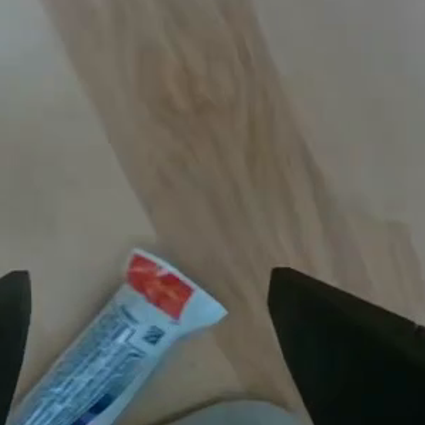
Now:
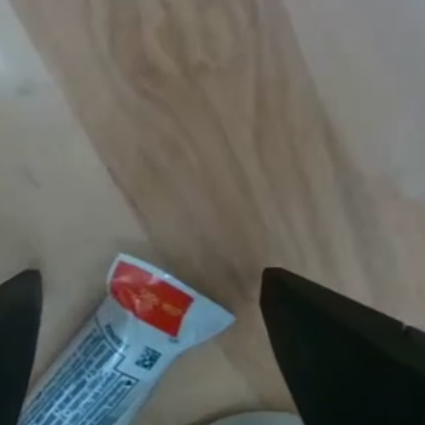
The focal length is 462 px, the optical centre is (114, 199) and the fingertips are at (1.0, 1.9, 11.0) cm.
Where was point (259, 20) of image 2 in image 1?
[252, 67]
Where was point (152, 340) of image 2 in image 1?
[158, 321]
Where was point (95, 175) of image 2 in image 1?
[118, 184]
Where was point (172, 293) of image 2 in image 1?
[176, 283]
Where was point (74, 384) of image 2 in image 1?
[92, 353]
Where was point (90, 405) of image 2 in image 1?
[103, 372]
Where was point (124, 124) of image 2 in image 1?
[143, 144]
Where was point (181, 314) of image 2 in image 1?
[182, 302]
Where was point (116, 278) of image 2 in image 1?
[131, 268]
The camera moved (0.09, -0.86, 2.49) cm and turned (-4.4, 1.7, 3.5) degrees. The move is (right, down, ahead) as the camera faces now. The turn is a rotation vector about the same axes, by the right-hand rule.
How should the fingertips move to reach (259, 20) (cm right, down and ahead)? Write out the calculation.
Match in image 1: (252, 67)
Lens distortion: small
Without the rotation = (252, 67) rotated by (4.4, -1.7, -3.5) degrees = (231, 21)
Disparity in x = 231 - 259 = -28 px
Pixels from centre = 231 - 114 = 117 px
Depth = (focal length · move right - pixels from centre · move ahead) / disparity = (462 · 0.09 - 117 · 2.49) / (-28) = (41.58 - 291.33) / (-28) = -249.75 / (-28) = 8.9 cm
Right of the camera = (x - centre x) · depth / focal length = (259 - 114) · 8.9 / 462 = 2.8 cm
Down from the camera = (y - centre y) · depth / focal length = (20 - 199) · 8.9 / 462 = -3.4 cm
Offset = (right, down, depth) - fingertips = (2.8, -3.4, 8.9) - (1.0, 1.9, 11.0) = (1.8, -5.3, -2.1) cm
Would closing now pinch that exact spot? no
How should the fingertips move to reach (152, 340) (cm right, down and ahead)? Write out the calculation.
Match in image 1: (158, 321)
Lens distortion: small
Without the rotation = (158, 321) rotated by (4.4, -1.7, -3.5) degrees = (150, 281)
Disparity in y = 281 - 340 = -59 px
Pixels from centre = 281 - 199 = 82 px
Depth = (focal length · move down - pixels from centre · move ahead) / disparity = (462 · (-0.86) - 82 · 2.49) / (-59) = (-397.32 - 204.18) / (-59) = -601.5 / (-59) = 10.2 cm
Right of the camera = (x - centre x) · depth / focal length = (152 - 114) · 10.2 / 462 = 0.8 cm
Down from the camera = (y - centre y) · depth / focal length = (340 - 199) · 10.2 / 462 = 3.1 cm
Offset = (right, down, depth) - fingertips = (0.8, 3.1, 10.2) - (1.0, 1.9, 11.0) = (-0.2, 1.2, -0.8) cm
Would closing now pinch that exact spot? yes
